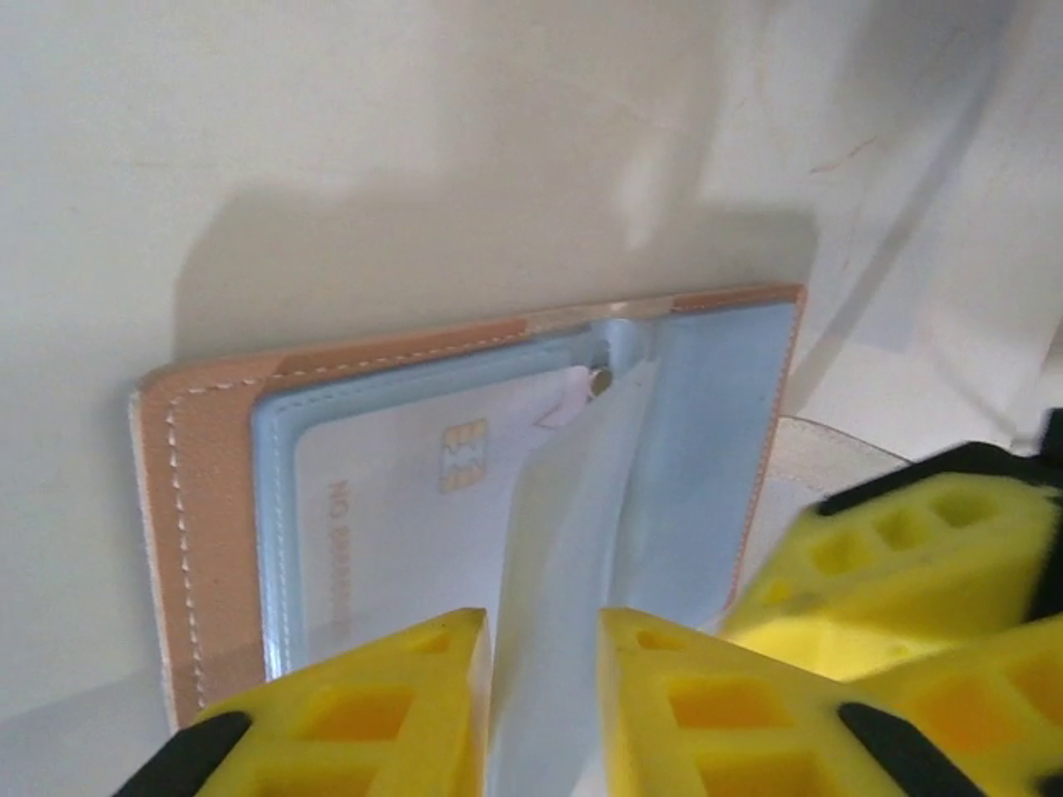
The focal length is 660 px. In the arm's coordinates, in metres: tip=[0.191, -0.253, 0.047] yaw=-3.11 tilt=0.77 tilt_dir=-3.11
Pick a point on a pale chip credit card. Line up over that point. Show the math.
Pale chip credit card: pixel (397, 497)
Spot straight below the gripper: (442, 562)
Offset right in the picture ≈ -0.006 m
Offset up in the picture ≈ 0.016 m
Picture right, in the arm's axes = (cos(yaw), sin(yaw)) = (cos(-3.11), sin(-3.11)) = (-1.000, -0.032)
Picture up, in the arm's axes = (-sin(yaw), cos(yaw)) = (0.032, -1.000)
Move = offset right × picture right + offset up × picture up = -0.006 × (-1.000, -0.032) + 0.016 × (0.032, -1.000) = (0.007, -0.016) m
New position = tip + move = (0.191, -0.253) + (0.007, -0.016) = (0.198, -0.269) m
Length of the move = √(0.007² + (-0.016)²) = 0.017 m
Lined up before the move (within 0.02 m)? 0.017 < 0.02, so yes
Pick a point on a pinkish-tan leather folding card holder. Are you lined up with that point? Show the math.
Pinkish-tan leather folding card holder: pixel (200, 532)
Spot straight below the gripper: (442, 562)
Offset right in the picture ≈ -0.032 m
Offset up in the picture ≈ 0.020 m
Picture right, in the arm's axes = (cos(yaw), sin(yaw)) = (cos(-3.11), sin(-3.11)) = (-1.000, -0.032)
Picture up, in the arm's axes = (-sin(yaw), cos(yaw)) = (0.032, -1.000)
Move = offset right × picture right + offset up × picture up = -0.032 × (-1.000, -0.032) + 0.020 × (0.032, -1.000) = (0.033, -0.019) m
New position = tip + move = (0.191, -0.253) + (0.033, -0.019) = (0.224, -0.272) m
Length of the move = √(0.033² + (-0.019)²) = 0.038 m
Lined up (within 0.02 m)? 0.038 ≥ 0.02, so no
